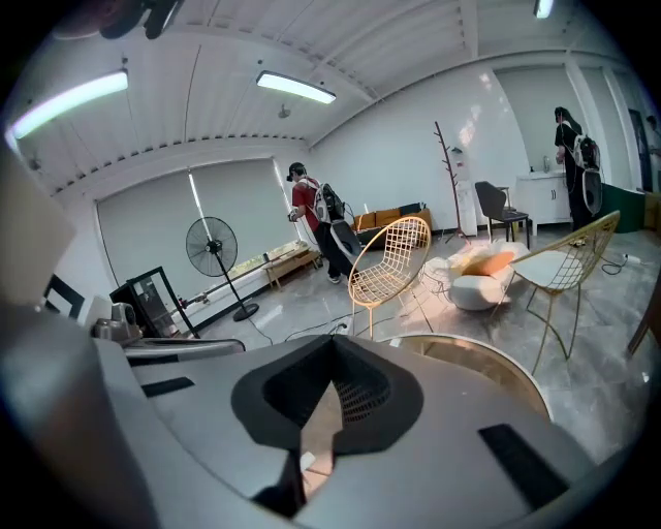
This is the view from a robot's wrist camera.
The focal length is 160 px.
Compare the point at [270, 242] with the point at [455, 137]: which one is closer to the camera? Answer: the point at [455, 137]
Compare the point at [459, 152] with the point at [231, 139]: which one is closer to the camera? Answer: the point at [459, 152]
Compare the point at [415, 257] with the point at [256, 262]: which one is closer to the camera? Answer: the point at [415, 257]
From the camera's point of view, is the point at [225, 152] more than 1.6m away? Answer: yes
